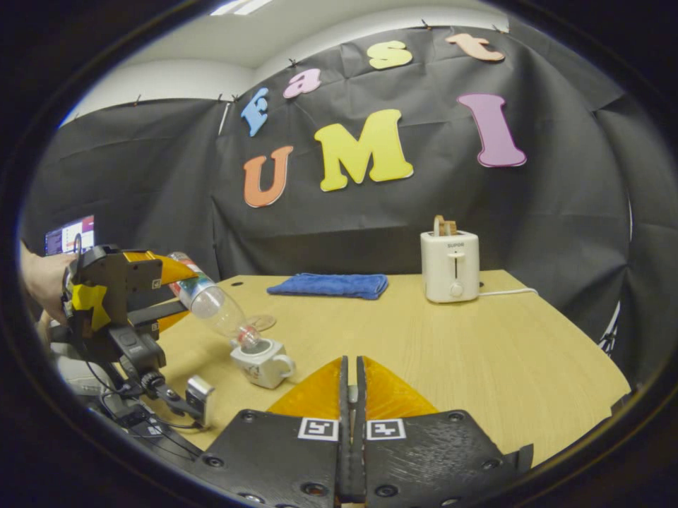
Behind the bottle at [212, 304], at a greater camera distance, sits the table at [354, 324], by 18 centimetres.
Behind the spot at pixel [467, 365], at a greater camera distance, sits the folded blue towel at [329, 284], by 41 centimetres.
Behind the spot at pixel [445, 267], at a greater camera distance, sits the spot at pixel [328, 224], by 39 centimetres.
